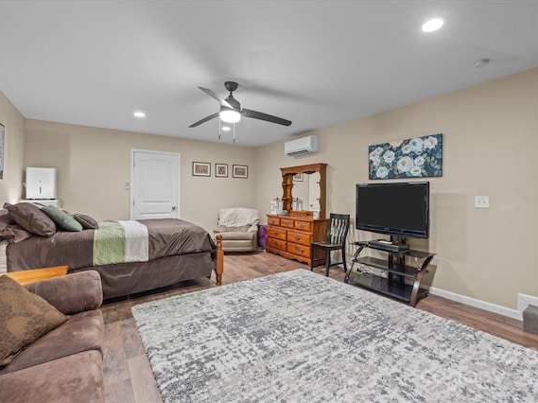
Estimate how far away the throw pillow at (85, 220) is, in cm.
321.5
